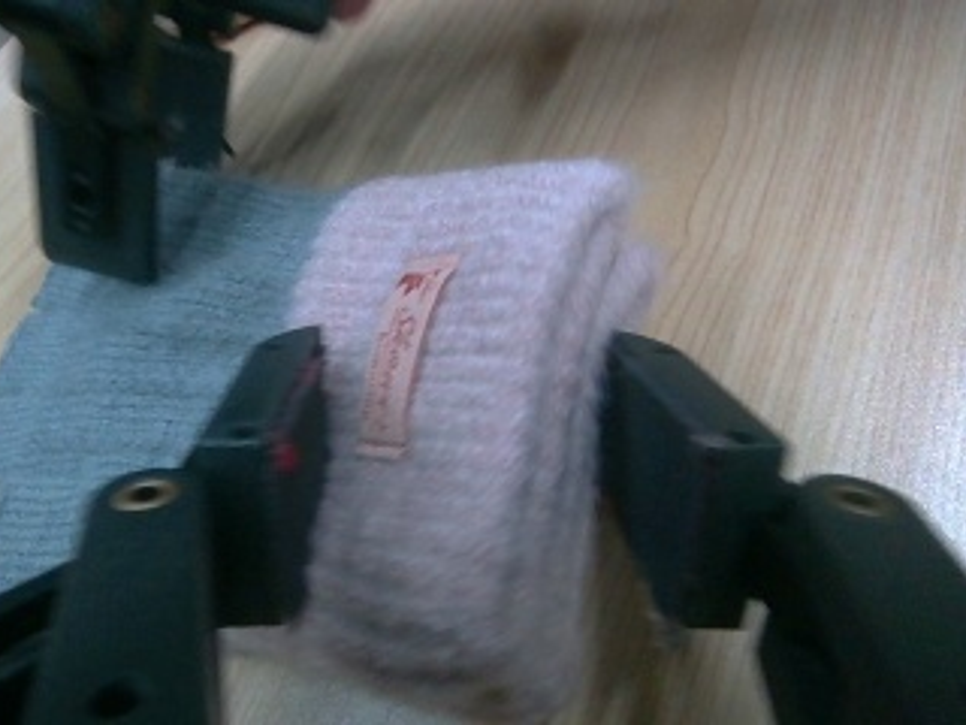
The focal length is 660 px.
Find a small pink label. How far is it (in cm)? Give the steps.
Pixel: (409, 357)
Opposite edges: (373, 455), (428, 257)
Size in pixels = √((428 − 373)² + (455 − 257)²) = 205 px
True size ≈ 3.1 cm
Depth = focal length × true size ÷ size in pixels = 660 × 3.1 ÷ 205 = 10.0 cm
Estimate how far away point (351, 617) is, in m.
0.083
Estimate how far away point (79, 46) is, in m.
0.106
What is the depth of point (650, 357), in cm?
8.7
